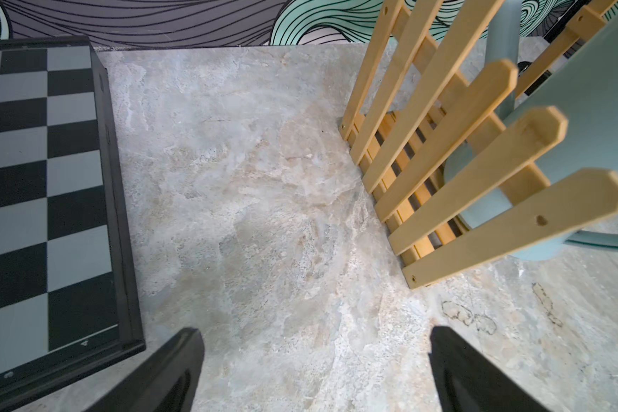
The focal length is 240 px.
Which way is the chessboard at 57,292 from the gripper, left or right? My answer: left.
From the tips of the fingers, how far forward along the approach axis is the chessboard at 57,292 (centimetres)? Still 5.3 centimetres.
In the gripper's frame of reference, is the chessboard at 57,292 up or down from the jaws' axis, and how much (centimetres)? Go 3.1 centimetres down.
